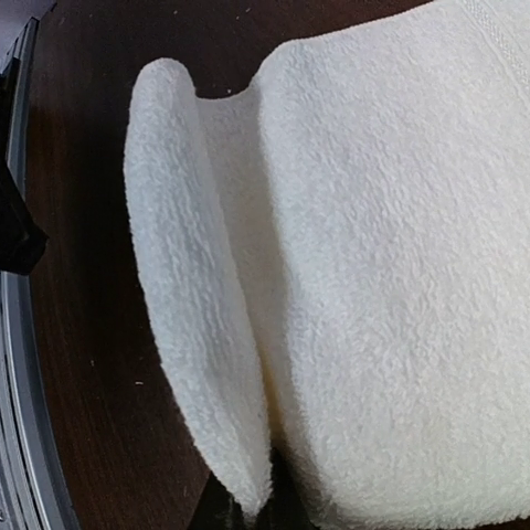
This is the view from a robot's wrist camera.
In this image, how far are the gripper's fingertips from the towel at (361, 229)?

0.068 metres from the fingertips.

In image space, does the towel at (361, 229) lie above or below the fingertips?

In the image, the towel at (361, 229) is above the fingertips.

